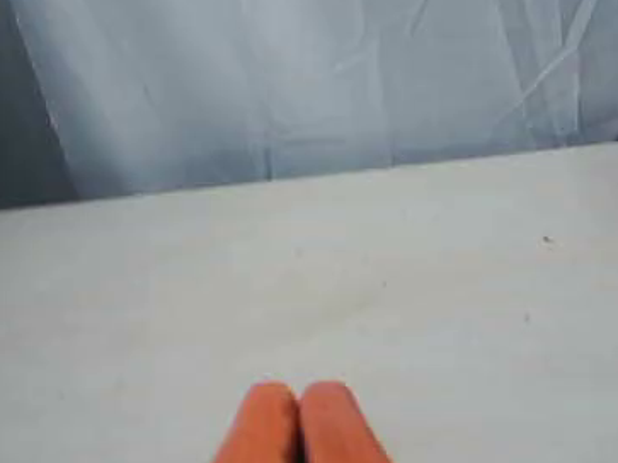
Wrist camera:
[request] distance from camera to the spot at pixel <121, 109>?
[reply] 737 millimetres.
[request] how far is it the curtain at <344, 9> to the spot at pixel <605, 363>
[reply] 368 millimetres.
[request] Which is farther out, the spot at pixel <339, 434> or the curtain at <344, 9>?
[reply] The curtain at <344, 9>.
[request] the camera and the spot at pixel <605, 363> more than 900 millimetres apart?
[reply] Nope.
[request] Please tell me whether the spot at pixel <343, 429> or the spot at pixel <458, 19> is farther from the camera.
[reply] The spot at pixel <458, 19>.
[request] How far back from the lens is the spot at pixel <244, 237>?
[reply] 634 millimetres.
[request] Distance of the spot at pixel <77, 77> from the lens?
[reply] 728 millimetres.
